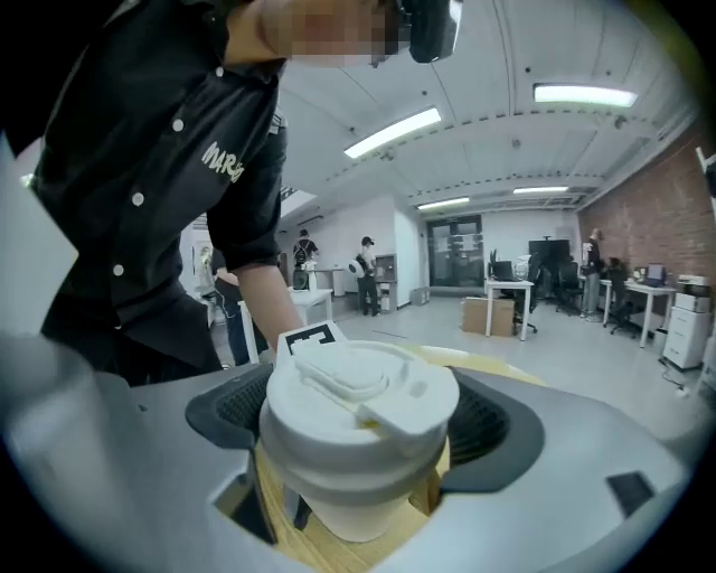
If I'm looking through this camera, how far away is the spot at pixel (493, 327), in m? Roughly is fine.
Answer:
Approx. 1.99 metres
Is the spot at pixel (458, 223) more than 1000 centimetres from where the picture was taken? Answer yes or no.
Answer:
No
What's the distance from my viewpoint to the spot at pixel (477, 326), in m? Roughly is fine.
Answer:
Approx. 2.19 metres
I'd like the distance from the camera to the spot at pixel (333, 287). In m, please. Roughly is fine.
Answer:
Approx. 4.87 metres
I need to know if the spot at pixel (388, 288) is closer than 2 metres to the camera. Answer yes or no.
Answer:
No
